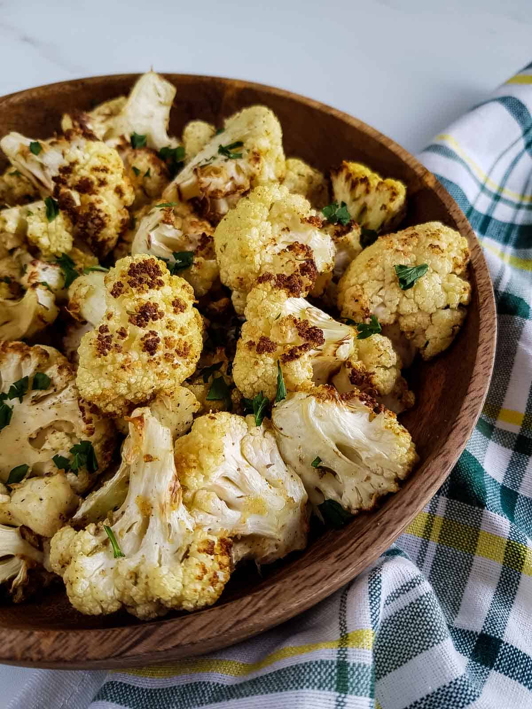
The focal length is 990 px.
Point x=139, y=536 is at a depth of 12 in.
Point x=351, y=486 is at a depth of 12 in.
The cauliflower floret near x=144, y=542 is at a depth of 12 in.
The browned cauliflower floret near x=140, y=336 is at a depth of 12 in.
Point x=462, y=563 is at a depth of 14 in.
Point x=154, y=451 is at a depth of 12 in.
